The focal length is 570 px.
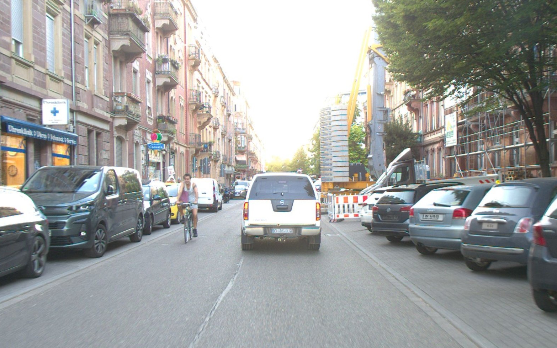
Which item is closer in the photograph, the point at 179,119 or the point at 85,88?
the point at 85,88

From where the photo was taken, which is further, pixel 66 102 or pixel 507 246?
pixel 66 102

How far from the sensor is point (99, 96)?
80.1 feet

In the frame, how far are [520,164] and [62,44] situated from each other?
2150cm

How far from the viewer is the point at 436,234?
1116 cm

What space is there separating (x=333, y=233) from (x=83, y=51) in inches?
478

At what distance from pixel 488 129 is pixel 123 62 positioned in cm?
2074

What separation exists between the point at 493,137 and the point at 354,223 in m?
15.1

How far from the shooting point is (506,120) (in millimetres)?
30966

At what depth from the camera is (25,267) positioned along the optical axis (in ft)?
29.0

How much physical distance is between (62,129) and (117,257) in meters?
10.4

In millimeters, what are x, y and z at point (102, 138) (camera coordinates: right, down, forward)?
(-7567, -1439, 24916)

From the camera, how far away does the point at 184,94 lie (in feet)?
152

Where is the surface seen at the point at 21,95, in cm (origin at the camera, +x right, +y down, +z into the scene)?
(-771, -226, 1751)

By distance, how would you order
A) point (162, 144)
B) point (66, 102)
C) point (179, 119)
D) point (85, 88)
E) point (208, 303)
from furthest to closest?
point (179, 119)
point (162, 144)
point (85, 88)
point (66, 102)
point (208, 303)

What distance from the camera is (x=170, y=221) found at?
65.7 ft

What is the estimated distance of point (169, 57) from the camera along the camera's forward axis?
36276 millimetres

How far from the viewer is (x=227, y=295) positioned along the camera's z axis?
7.79m

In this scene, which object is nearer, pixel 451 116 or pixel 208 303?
pixel 208 303

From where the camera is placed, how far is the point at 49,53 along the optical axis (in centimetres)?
2028

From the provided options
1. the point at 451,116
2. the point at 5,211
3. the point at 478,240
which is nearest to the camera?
the point at 5,211

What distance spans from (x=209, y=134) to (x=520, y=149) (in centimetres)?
4052

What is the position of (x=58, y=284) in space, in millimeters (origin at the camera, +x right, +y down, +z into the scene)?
(-3370, 1610, 8858)
